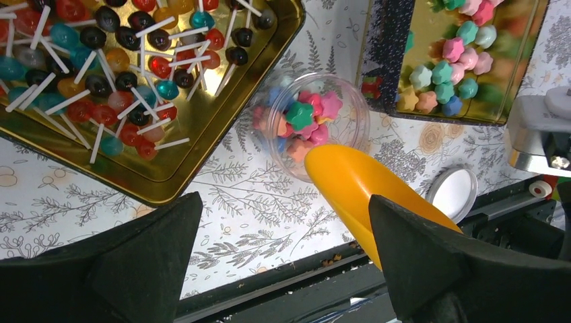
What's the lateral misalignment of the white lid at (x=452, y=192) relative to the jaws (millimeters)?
I'd say 228 mm right.
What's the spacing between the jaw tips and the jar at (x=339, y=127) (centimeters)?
Roughly 16.3 cm.
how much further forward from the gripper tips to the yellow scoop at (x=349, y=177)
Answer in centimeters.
3.6 cm.
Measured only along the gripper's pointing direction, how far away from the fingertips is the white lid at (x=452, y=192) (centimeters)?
14.2 cm.
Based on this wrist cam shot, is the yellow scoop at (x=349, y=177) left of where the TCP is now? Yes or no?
no
